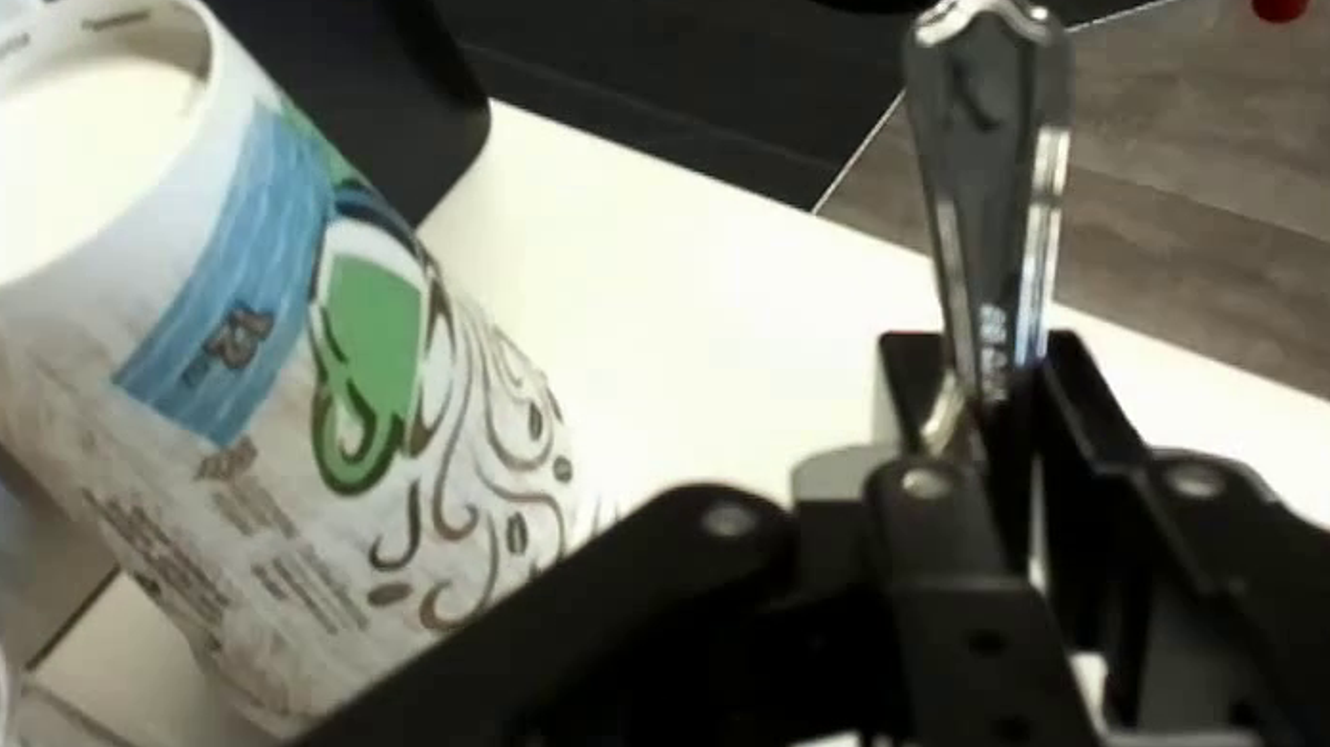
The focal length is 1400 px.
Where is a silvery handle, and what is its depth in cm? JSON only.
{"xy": [990, 130], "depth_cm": 16.1}
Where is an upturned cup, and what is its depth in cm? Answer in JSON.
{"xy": [327, 341], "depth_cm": 20.7}
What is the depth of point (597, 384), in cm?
31.6
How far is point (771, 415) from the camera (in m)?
0.298
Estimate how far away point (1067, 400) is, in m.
0.148
